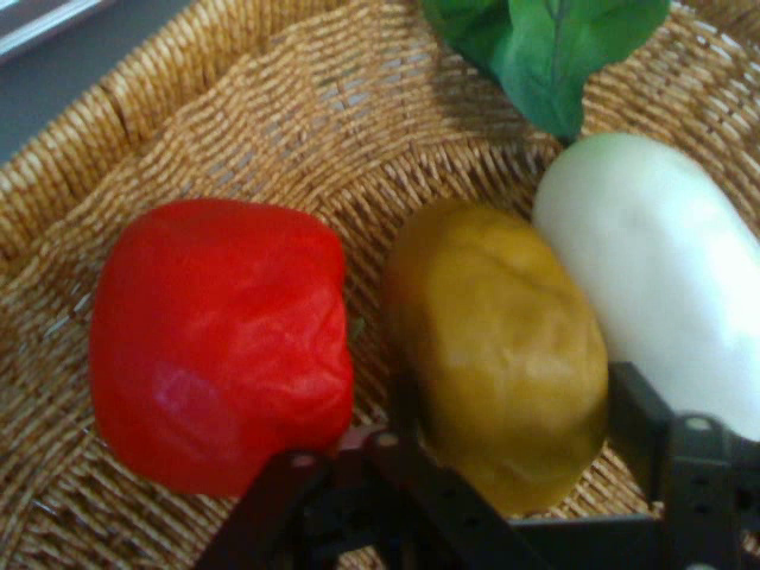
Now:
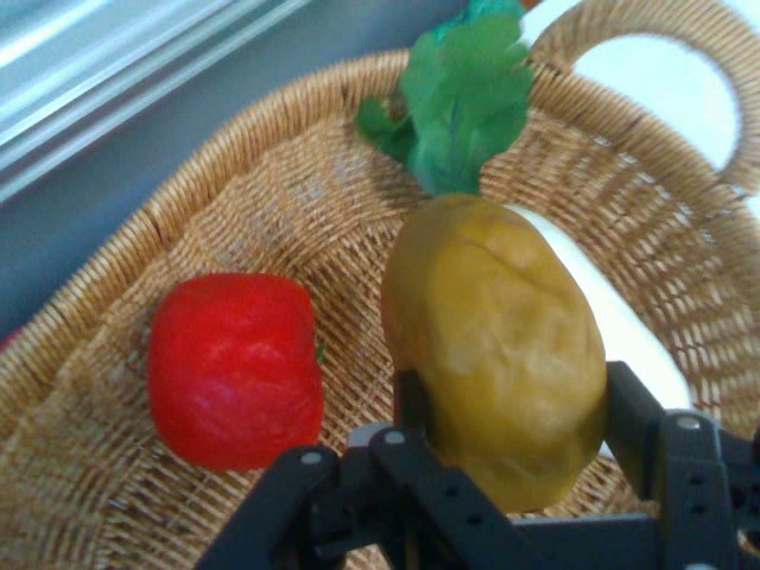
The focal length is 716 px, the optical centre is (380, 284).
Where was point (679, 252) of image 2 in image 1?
out of view
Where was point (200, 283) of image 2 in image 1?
[183, 211]
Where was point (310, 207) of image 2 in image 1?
[346, 117]
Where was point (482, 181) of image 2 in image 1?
[584, 101]
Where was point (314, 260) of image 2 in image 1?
[345, 191]
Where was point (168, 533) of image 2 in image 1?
[112, 555]
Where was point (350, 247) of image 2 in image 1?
[397, 178]
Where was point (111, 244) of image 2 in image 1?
[47, 134]
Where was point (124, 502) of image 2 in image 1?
[55, 505]
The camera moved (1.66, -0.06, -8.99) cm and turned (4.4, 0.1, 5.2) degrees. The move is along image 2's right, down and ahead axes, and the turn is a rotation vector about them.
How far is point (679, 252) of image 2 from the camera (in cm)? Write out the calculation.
In image 1: out of view, so can't triangulate
Depth by eye ≈ 32.5 cm
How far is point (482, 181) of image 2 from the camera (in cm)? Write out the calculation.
In image 1: (584, 101)
Lens distortion: small
Without the rotation = (584, 101) rotated by (-4.4, -0.1, -5.2) degrees = (564, 141)
Parallax in x = 564 - 482 = 82 px
Pixels from centre = 564 - 380 = 184 px
Depth = (focal length · move right - pixels from centre · move ahead) / parallax = (716 · 1.66 - 184 · (-8.99)) / 82 = (1188.56 - (-1654.16)) / 82 = 2842.72 / 82 = 34.7 cm
